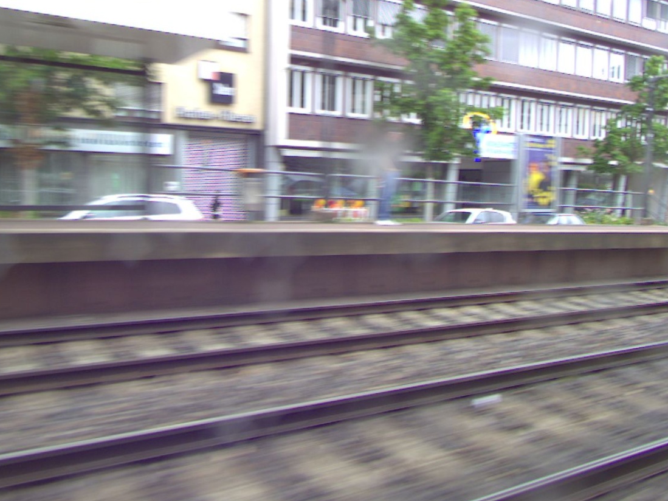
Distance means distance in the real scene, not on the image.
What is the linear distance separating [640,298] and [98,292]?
816 centimetres

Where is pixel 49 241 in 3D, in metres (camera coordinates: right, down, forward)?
(-3.25, -0.09, 6.54)

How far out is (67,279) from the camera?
7.33 metres

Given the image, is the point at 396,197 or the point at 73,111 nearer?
the point at 396,197

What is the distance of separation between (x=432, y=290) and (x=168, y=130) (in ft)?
44.8

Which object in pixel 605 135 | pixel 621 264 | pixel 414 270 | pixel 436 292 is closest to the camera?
pixel 436 292

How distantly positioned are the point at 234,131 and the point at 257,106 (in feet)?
7.08

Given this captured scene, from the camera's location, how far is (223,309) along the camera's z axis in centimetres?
723

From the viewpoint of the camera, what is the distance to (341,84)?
24.0 metres

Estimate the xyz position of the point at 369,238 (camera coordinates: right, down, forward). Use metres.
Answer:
(0.52, -0.19, 9.42)

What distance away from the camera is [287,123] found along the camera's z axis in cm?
2270

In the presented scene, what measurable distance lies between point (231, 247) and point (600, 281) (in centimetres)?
751

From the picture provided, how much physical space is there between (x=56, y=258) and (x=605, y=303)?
7660 mm

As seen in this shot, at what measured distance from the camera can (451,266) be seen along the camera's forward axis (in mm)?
11595

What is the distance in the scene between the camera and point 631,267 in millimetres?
15305

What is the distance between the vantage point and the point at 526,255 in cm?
1294

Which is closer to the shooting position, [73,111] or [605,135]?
[73,111]

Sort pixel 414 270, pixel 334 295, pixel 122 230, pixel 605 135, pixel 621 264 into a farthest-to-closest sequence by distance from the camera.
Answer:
pixel 605 135 > pixel 621 264 > pixel 414 270 > pixel 334 295 > pixel 122 230

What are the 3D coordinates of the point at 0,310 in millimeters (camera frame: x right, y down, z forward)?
(-3985, 697, 6805)

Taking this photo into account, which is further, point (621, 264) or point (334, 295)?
point (621, 264)

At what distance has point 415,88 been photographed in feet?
80.1

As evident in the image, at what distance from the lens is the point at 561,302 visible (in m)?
8.77

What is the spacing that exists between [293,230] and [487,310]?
9.89 ft
